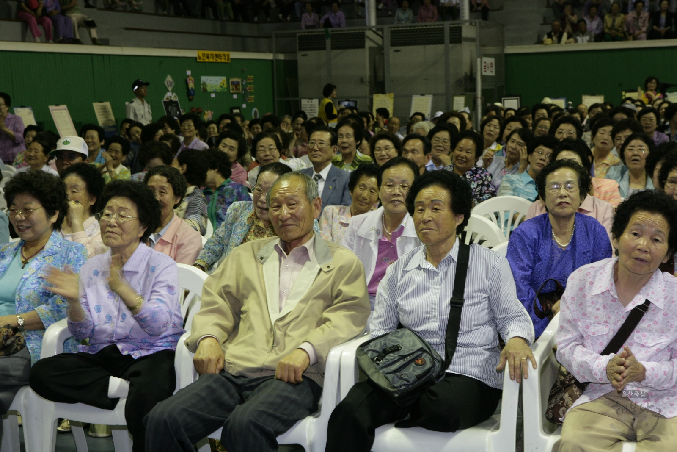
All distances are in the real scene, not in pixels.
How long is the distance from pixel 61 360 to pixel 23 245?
71 cm

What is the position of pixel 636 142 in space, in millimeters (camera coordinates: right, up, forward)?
(2016, 567, 4609)

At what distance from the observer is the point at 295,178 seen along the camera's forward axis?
2.90 metres

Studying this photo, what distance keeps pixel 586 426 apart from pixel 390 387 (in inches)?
25.5

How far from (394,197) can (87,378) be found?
64.4 inches

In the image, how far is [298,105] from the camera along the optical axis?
1611 cm

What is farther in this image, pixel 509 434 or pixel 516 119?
pixel 516 119

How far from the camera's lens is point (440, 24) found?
13883 millimetres

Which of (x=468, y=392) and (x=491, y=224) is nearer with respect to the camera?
(x=468, y=392)

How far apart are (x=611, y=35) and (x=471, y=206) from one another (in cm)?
1579

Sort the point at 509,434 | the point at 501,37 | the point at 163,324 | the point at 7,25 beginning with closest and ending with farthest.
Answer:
1. the point at 509,434
2. the point at 163,324
3. the point at 7,25
4. the point at 501,37

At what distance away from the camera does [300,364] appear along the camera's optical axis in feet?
8.20

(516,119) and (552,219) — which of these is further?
(516,119)

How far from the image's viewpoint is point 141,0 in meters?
15.1

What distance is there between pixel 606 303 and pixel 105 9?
1368 centimetres

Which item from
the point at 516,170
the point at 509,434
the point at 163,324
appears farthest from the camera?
the point at 516,170

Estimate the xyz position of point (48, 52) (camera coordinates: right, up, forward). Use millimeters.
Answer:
(-4955, 2964, 11625)

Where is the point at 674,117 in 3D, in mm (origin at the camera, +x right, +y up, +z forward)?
(3766, 1215, 7633)

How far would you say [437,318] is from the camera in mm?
2557

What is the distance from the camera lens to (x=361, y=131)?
6.47 metres

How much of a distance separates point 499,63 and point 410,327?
15182 mm

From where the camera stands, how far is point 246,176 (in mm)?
6242

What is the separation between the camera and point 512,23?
1764 cm
